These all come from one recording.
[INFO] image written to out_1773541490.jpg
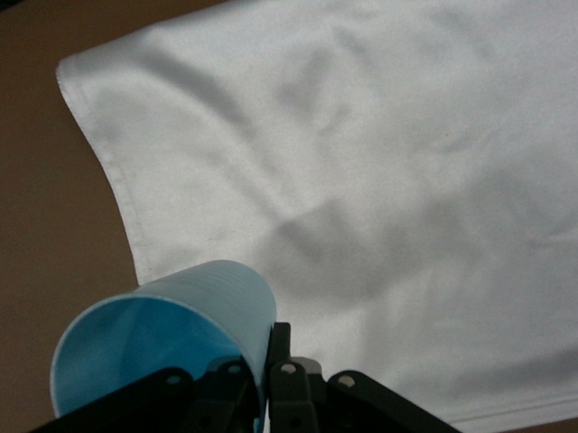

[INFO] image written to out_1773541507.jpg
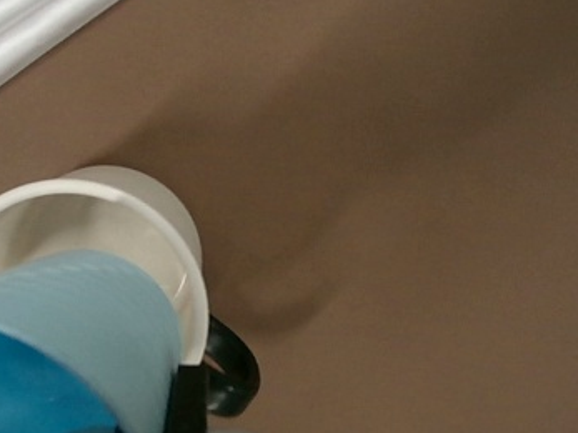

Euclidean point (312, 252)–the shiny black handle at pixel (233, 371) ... 69 mm.
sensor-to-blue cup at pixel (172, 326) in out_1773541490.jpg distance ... 181 mm.
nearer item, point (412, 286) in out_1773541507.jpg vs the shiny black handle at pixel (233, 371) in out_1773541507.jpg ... The shiny black handle at pixel (233, 371) in out_1773541507.jpg.
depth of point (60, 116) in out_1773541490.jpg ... 271 mm.
